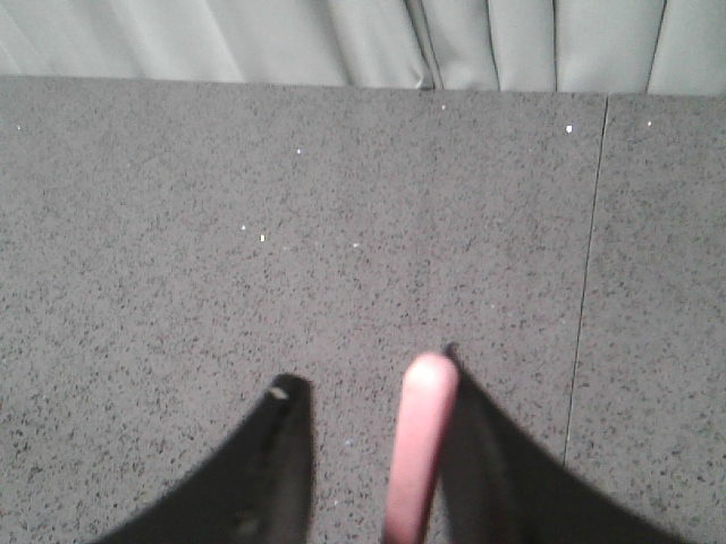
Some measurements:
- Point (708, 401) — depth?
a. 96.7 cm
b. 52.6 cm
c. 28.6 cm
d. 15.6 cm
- c.
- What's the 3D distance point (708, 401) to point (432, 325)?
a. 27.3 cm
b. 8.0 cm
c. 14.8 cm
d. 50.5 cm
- c.
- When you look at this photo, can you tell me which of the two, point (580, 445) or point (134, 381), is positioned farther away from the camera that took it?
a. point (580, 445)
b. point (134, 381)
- b.
